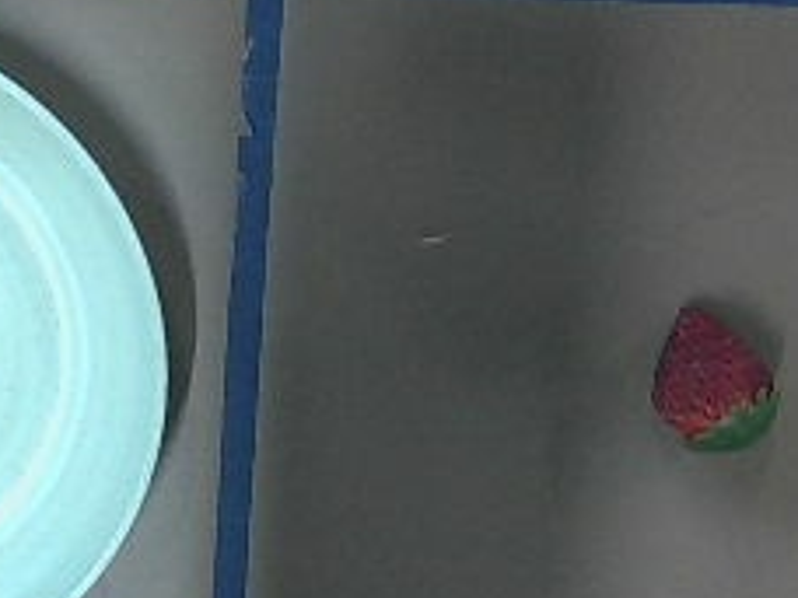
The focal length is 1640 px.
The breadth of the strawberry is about 3.6 cm.
